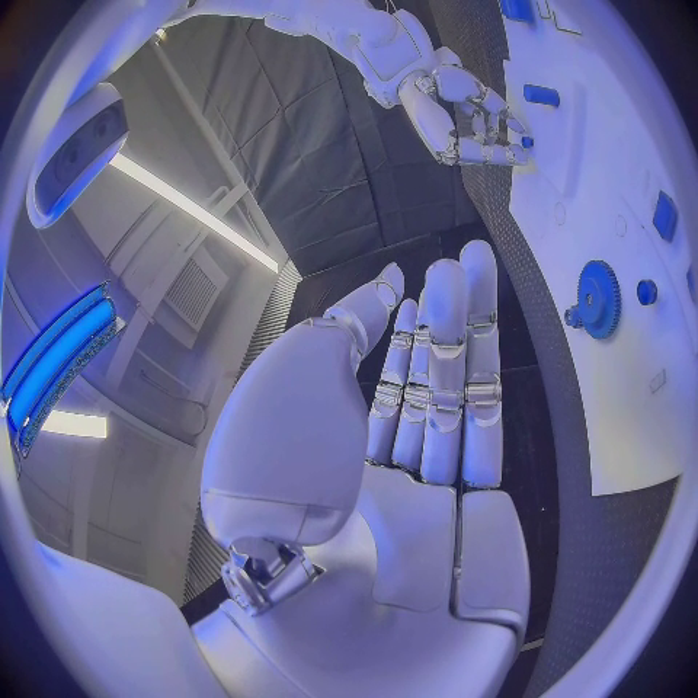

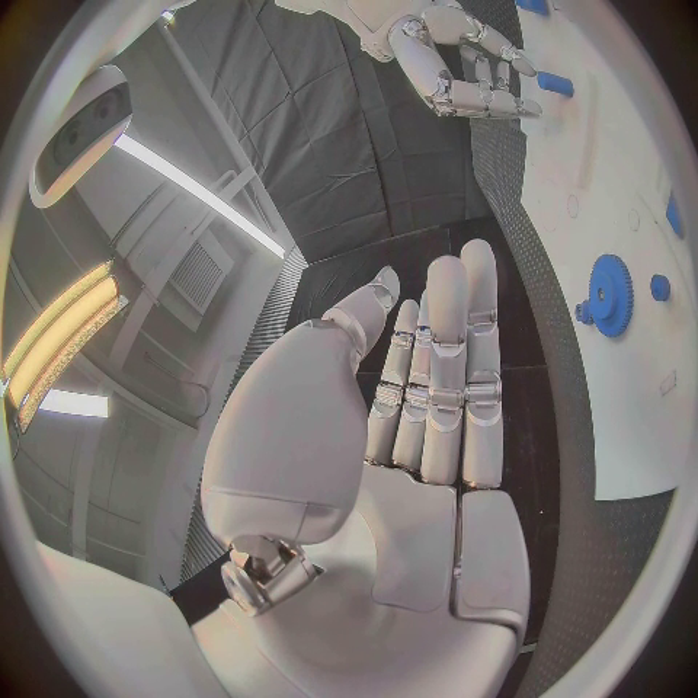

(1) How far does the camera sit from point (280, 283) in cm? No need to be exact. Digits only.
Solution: 149
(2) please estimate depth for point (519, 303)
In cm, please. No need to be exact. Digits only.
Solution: 73
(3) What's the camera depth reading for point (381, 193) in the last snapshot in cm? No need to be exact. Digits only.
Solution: 97
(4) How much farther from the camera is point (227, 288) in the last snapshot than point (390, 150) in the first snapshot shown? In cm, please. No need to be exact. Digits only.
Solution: 95
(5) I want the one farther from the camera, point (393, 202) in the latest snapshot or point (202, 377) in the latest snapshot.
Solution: point (202, 377) in the latest snapshot
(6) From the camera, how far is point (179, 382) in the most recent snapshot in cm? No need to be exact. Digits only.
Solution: 123
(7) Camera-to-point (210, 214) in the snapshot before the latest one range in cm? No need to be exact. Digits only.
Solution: 105
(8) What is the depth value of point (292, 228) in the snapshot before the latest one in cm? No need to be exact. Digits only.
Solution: 114
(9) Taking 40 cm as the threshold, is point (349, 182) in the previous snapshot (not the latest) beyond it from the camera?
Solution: Yes.
